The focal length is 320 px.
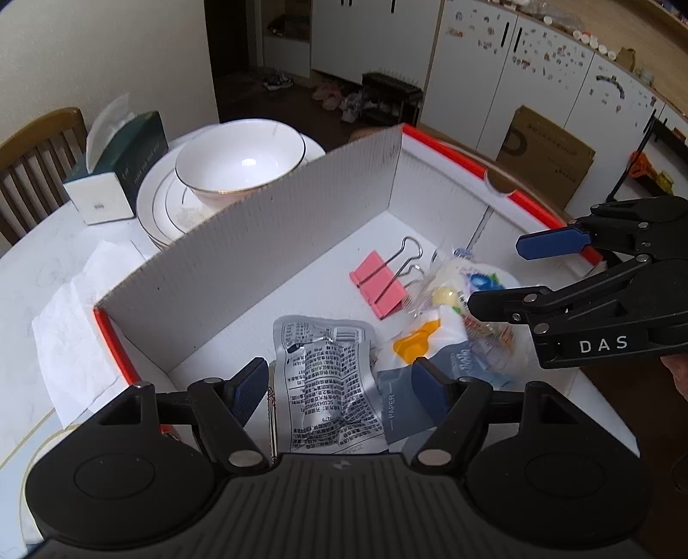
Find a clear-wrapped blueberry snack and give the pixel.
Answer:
(469, 284)

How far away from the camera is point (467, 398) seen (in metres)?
0.09

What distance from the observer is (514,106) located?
1.29 metres

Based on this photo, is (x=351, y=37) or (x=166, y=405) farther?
(x=351, y=37)

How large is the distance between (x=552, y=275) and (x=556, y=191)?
4.772 ft

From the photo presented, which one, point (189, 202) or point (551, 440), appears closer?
point (551, 440)

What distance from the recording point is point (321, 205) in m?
0.25

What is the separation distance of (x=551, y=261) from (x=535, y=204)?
4.9cm

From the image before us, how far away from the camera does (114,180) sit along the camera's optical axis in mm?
272

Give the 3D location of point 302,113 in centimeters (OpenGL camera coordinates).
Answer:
(-25.3, 116.8, -194.8)

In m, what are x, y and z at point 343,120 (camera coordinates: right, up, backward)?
(0.019, 1.063, -1.874)

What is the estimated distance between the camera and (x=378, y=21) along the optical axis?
1.44 meters

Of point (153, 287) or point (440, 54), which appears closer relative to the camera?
point (153, 287)

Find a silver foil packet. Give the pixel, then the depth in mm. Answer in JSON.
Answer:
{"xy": [327, 379], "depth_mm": 184}

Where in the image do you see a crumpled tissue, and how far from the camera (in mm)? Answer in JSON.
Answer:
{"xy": [82, 310], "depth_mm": 246}

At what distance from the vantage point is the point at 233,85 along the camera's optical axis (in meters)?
2.20

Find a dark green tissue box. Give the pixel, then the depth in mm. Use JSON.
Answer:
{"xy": [116, 168], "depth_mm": 269}

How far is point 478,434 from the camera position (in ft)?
0.23

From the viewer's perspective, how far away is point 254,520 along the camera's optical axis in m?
0.04

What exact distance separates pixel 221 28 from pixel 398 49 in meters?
1.58

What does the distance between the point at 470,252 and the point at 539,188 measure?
1444 mm

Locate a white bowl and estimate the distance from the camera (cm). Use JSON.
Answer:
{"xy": [241, 159], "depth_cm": 28.3}

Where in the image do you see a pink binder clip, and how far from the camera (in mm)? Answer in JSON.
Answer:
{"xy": [379, 288], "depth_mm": 269}
